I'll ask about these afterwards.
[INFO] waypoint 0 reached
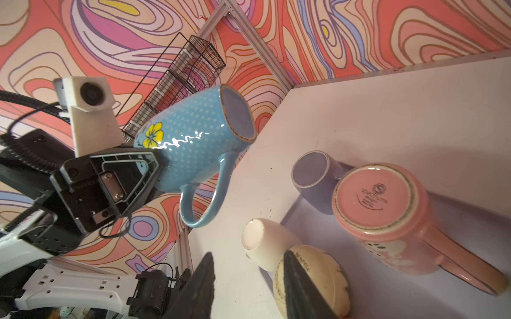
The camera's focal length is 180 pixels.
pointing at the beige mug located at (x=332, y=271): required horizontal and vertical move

right by 110 millimeters, down by 131 millimeters

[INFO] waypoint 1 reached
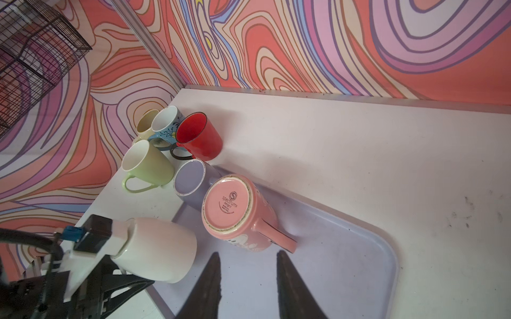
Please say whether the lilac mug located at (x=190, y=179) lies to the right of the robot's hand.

no

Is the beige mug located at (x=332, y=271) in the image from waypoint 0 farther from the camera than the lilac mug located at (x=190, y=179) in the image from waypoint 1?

no

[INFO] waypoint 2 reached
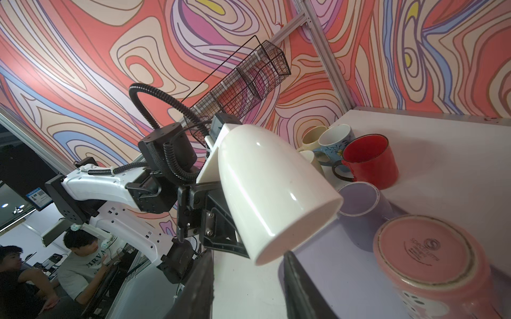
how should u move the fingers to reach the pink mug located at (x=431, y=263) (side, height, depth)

right by 186 millimeters, down by 77 millimeters, forward by 50 millimeters

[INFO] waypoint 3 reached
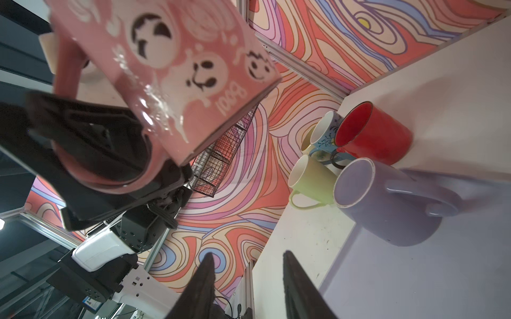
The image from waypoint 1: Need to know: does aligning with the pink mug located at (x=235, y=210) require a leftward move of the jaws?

yes

